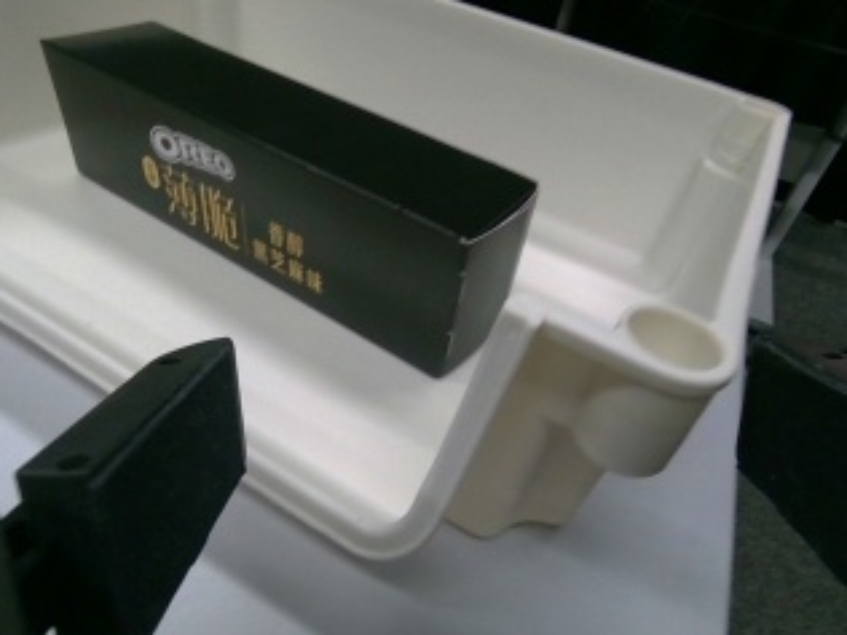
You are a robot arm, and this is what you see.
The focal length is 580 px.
Q: How wide is the box from the gripper's point of view?
A: 6.7 centimeters, roughly.
